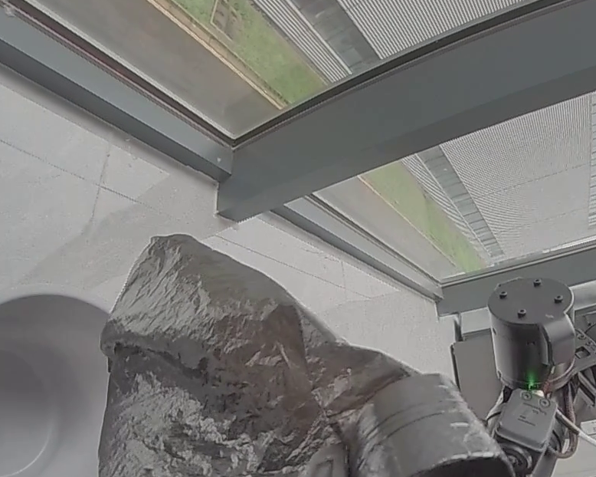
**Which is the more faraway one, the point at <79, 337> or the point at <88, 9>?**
point at <88, 9>

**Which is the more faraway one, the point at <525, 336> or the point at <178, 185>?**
point at <178, 185>

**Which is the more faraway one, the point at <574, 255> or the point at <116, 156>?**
point at <574, 255>

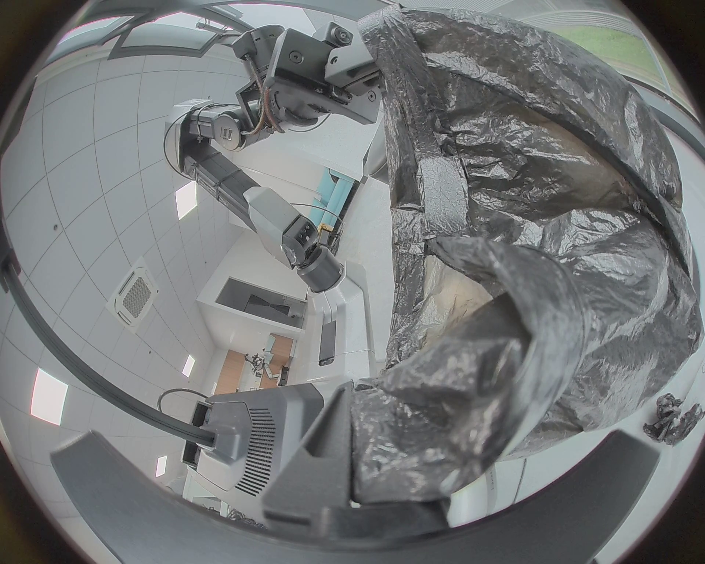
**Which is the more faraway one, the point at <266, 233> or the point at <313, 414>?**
point at <266, 233>

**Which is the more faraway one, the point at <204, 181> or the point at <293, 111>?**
point at <204, 181>

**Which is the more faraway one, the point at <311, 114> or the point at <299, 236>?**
point at <299, 236>

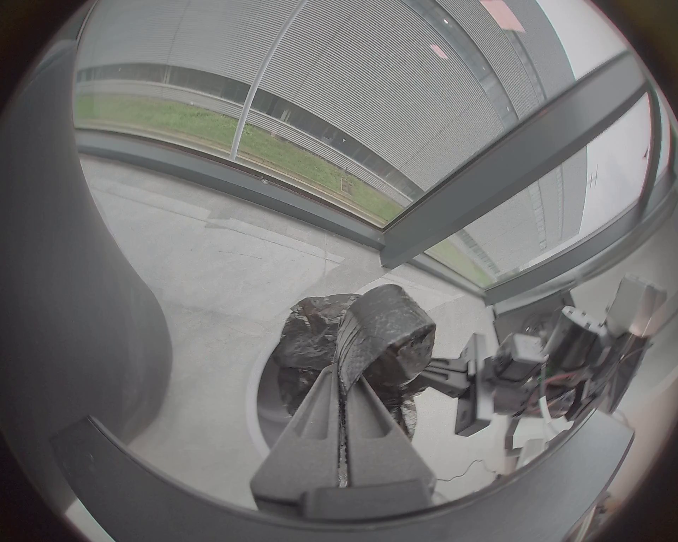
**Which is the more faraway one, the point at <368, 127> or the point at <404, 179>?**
point at <404, 179>

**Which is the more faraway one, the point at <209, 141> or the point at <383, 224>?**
point at <383, 224>

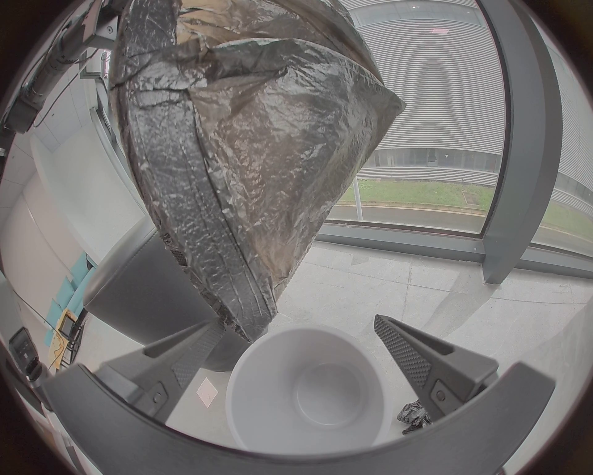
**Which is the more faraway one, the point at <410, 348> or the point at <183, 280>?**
point at <183, 280>

